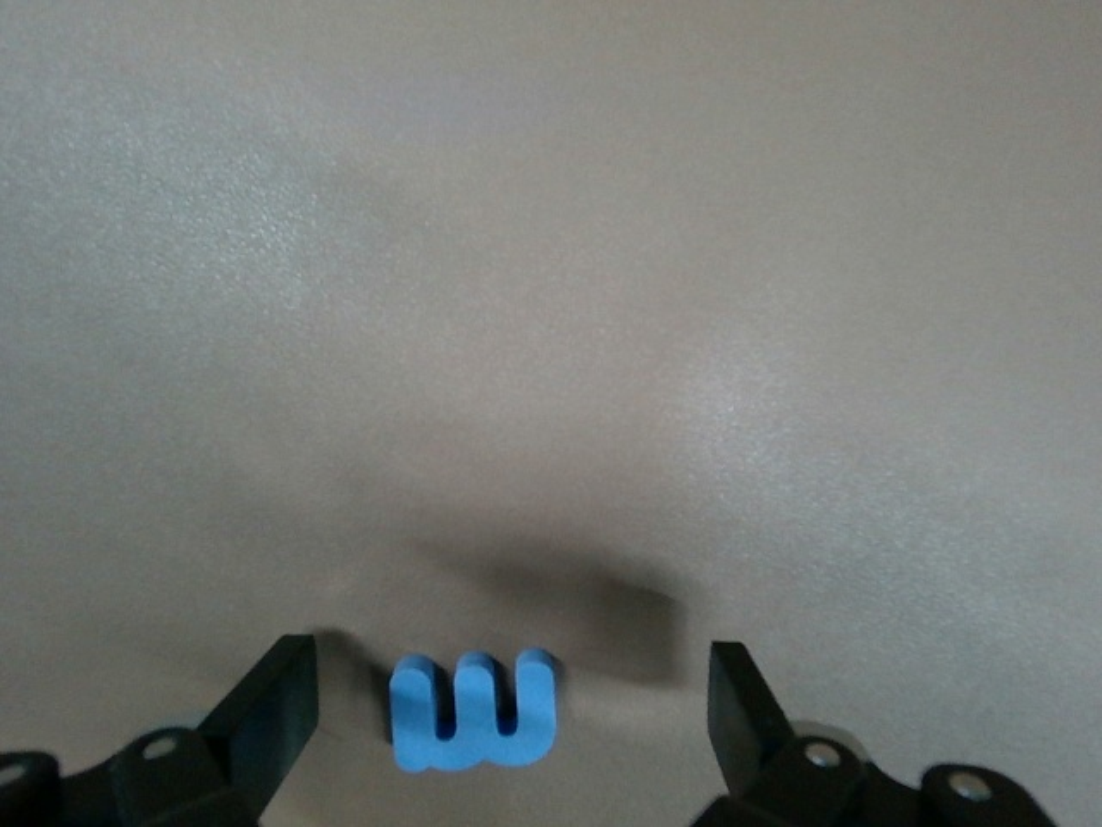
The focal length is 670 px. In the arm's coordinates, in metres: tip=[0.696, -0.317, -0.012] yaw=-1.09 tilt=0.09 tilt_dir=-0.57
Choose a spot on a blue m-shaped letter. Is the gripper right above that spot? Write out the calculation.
Blue m-shaped letter: at (476, 708)
Going straight down, the gripper lands at: (514, 673)
Offset right in the image ≈ -0.009 m
Offset up in the image ≈ -0.001 m
Image right, in the arm's axes = (cos(yaw), sin(yaw)) = (cos(-1.09), sin(-1.09)) = (0.462, -0.887)
Image up, in the arm's axes = (-sin(yaw), cos(yaw)) = (0.887, 0.462)
Move = offset right × image right + offset up × image up = -0.009 × (0.462, -0.887) + (-0.001) × (0.887, 0.462) = (-0.005, 0.008) m
Goal = tip + move = (0.696, -0.317) + (-0.005, 0.008) = (0.691, -0.309) m
Length of the move = √((-0.005)² + 0.008²) = 0.009 m
Lined up (within 0.02 m)? 0.009 < 0.02, so yes
